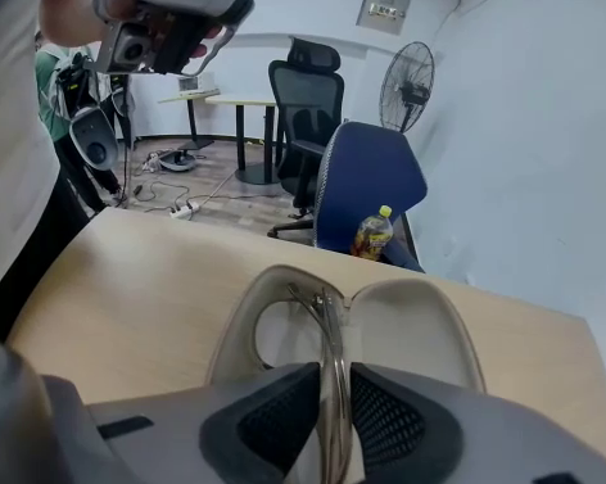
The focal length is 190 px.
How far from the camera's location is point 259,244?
0.207m

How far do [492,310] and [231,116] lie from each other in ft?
10.183

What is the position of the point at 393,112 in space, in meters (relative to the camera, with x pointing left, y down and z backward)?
(-0.746, -1.186, -1.468)

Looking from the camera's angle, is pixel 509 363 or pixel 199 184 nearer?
pixel 509 363

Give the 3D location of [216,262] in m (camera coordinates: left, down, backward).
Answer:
(0.086, 0.019, -0.187)

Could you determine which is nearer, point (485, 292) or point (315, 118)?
point (485, 292)

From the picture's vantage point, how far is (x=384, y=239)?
1.781ft

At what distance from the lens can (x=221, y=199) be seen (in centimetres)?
161.3

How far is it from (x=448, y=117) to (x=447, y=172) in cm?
52.7

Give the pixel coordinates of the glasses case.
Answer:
[429,326]

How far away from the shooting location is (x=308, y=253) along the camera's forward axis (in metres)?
0.201

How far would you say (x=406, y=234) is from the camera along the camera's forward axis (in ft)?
4.984

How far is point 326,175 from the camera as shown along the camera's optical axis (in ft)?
1.705

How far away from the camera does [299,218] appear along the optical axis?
1455 millimetres

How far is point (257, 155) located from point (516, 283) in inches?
101.62

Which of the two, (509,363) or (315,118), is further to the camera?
(315,118)

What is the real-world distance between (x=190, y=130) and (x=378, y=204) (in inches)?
125.35

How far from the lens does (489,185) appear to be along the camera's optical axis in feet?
2.071
